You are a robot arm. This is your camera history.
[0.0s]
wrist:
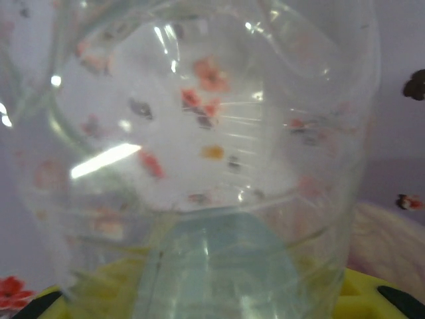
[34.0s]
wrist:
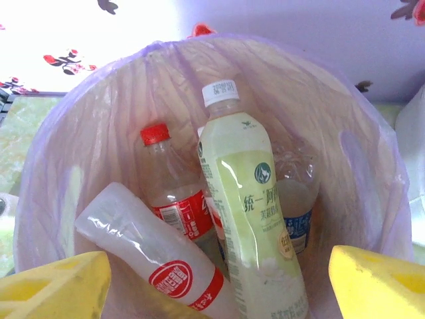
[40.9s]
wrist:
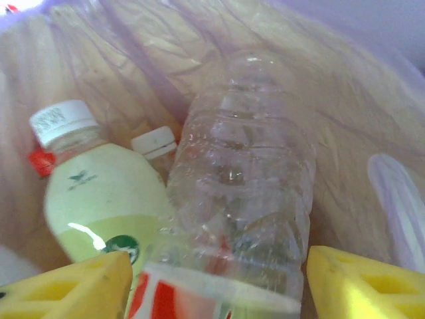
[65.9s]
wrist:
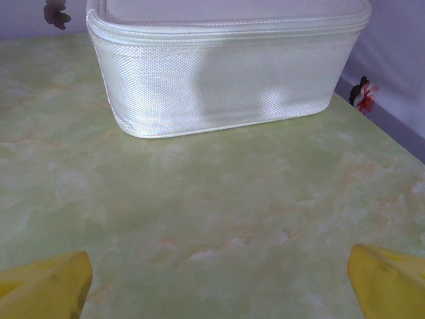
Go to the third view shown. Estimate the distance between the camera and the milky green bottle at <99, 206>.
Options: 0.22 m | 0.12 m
0.12 m
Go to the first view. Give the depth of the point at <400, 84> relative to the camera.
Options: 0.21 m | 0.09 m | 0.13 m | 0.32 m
0.32 m
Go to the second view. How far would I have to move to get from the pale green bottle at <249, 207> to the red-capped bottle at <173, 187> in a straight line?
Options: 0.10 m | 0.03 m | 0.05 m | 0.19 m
0.10 m
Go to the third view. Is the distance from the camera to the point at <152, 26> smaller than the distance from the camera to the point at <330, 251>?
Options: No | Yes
No
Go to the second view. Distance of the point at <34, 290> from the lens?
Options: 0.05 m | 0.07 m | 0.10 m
0.07 m
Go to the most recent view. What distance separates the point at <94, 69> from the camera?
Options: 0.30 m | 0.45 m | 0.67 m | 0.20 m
0.30 m
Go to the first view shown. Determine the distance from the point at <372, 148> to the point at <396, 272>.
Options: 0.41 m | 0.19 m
0.19 m
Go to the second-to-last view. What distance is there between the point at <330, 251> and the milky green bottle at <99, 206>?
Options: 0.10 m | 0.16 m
0.10 m
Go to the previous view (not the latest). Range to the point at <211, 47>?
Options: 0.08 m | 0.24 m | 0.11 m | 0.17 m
0.17 m
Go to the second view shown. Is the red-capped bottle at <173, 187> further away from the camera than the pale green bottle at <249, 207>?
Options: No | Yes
Yes
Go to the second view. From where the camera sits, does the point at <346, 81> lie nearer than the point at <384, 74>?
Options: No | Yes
Yes
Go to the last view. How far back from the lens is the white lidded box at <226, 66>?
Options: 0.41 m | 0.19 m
0.19 m
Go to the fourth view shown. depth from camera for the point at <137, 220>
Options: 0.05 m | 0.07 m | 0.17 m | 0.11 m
0.17 m
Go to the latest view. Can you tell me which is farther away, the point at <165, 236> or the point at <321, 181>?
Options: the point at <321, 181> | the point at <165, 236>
the point at <321, 181>
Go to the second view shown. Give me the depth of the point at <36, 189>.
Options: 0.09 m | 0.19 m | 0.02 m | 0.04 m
0.19 m
